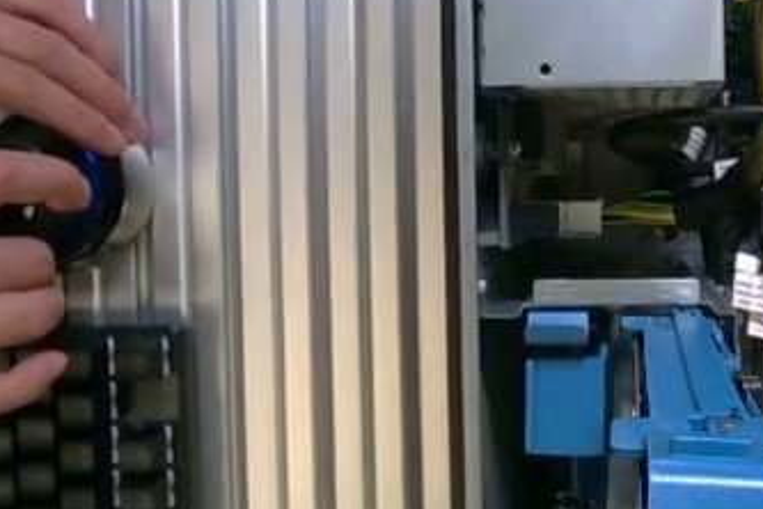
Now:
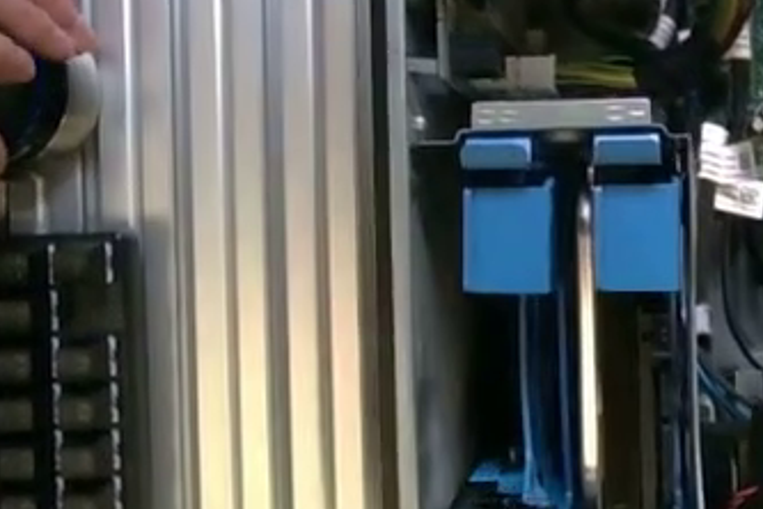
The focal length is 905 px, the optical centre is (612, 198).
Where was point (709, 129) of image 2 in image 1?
[743, 259]
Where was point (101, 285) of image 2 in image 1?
[159, 378]
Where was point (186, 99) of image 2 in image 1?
[236, 195]
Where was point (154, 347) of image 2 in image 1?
[206, 431]
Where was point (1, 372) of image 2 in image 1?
[65, 463]
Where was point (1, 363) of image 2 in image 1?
[65, 454]
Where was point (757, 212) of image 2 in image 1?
out of view
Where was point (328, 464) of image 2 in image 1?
out of view
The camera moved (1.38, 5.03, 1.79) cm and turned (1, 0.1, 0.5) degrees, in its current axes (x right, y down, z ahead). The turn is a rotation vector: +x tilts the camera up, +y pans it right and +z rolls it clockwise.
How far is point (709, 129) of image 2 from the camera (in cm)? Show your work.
Match in image 1: (743, 259)
Lens distortion: small
Without the rotation = (743, 259) rotated by (-1, -0.1, -0.5) degrees = (742, 274)
Disparity in y = 274 − 129 = 145 px
Pixels from centre = 274 − 198 = 76 px
Depth = (focal length × move down − pixels from centre × move ahead) / disparity = (905 × 5.03 − 76 × 1.79) / 145 = (4552.15 − 136.04) / 145 = 4416.11 / 145 = 30.5 cm
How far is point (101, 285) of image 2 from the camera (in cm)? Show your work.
Match in image 1: (159, 378)
Lens distortion: small
Without the rotation = (159, 378) rotated by (-1, -0.1, -0.5) degrees = (157, 399)
Disparity in y = 399 − 285 = 114 px
Pixels from centre = 399 − 198 = 201 px
Depth = (focal length × move down − pixels from centre × move ahead) / disparity = (905 × 5.03 − 201 × 1.79) / 114 = (4552.15 − 359.79) / 114 = 4192.36 / 114 = 36.8 cm
